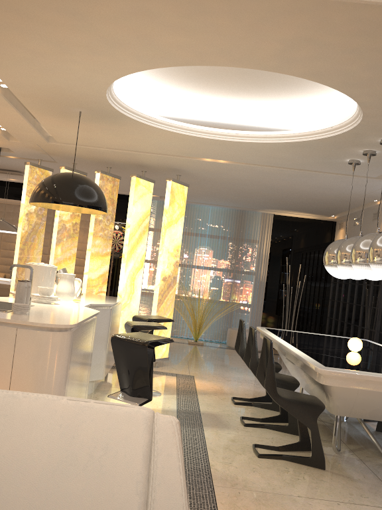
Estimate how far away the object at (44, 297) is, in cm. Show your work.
Edge pixels: (30, 296), (57, 297)
True size ≈ 22.5 cm
Size in the image = √((57 - 30)² + (297 - 296)²) = 27 px
Focal length ≈ 590 px
Distance from the camera = focal length · true size / size in the image = 590 · 22.5 / 27 = 491.7 cm
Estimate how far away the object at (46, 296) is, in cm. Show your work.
Edge pixels: (30, 296), (57, 298)
True size ≈ 22.9 cm
Size in the image = √((57 - 30)² + (298 - 296)²) = 27 px
Distance from the camera = focal length · true size / size in the image = 590 · 22.9 / 27 = 500.4 cm
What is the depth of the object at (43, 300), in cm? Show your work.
Edge pixels: (31, 298), (58, 299)
True size ≈ 23.5 cm
Size in the image = √((58 - 31)² + (299 - 298)²) = 27 px
Distance from the camera = focal length · true size / size in the image = 590 · 23.5 / 27 = 513.5 cm
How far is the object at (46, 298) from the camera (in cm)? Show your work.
Edge pixels: (31, 297), (58, 297)
True size ≈ 23.1 cm
Size in the image = 58 - 31 = 27 px
Distance from the camera = focal length · true size / size in the image = 590 · 23.1 / 27 = 504.8 cm
